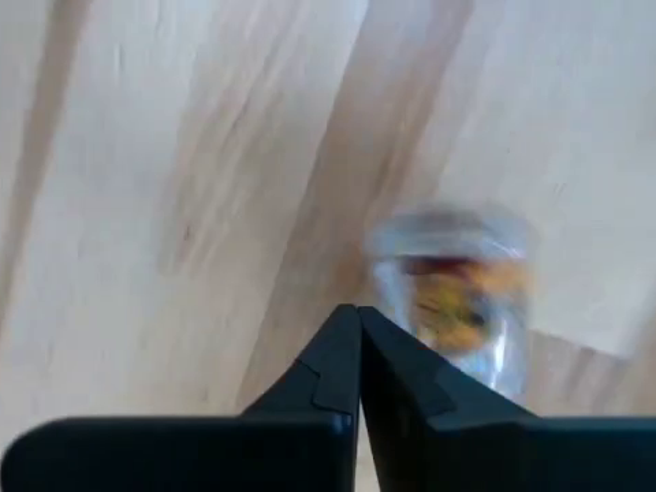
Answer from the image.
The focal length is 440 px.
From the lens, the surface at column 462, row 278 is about 0.148 m away.
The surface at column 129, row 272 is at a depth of 0.144 m.
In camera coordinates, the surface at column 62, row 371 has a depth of 0.149 m.
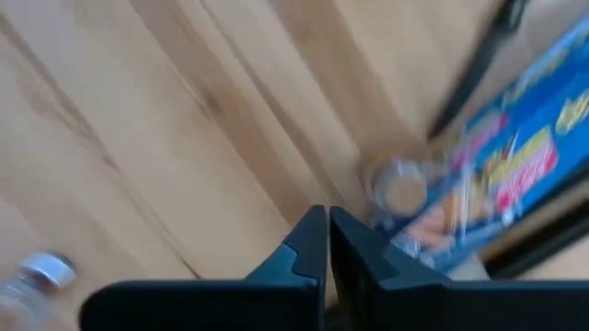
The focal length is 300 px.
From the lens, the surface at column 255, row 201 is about 0.265 m away.
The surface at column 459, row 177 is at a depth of 0.221 m.
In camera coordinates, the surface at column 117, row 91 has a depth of 0.233 m.
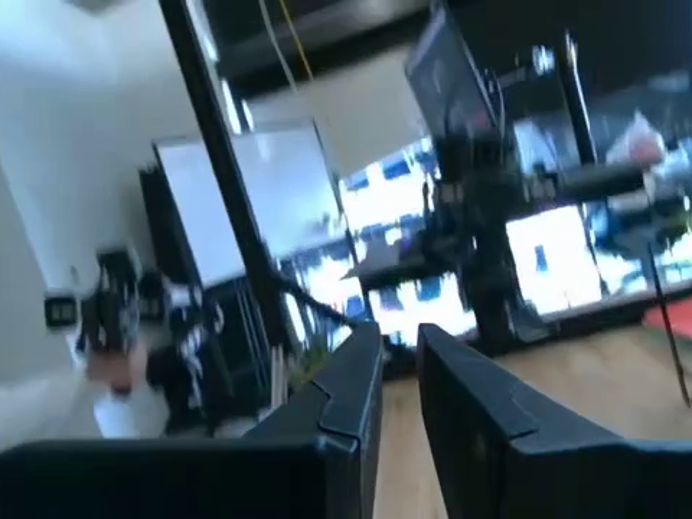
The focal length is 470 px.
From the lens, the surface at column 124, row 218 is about 2.495 m away.
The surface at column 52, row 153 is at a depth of 2.143 m.
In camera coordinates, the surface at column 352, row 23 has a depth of 2.986 m.
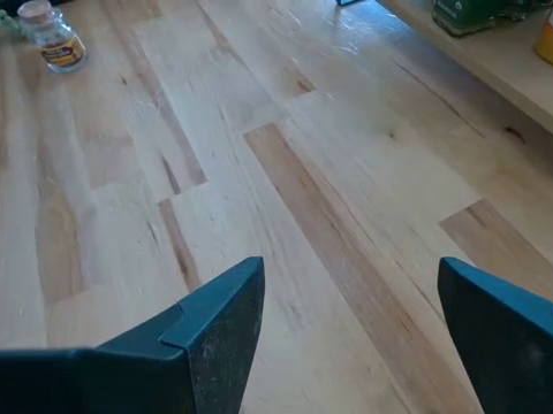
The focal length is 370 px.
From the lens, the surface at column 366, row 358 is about 0.215 m away.
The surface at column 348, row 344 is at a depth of 0.221 m.
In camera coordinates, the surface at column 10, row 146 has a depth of 0.369 m.
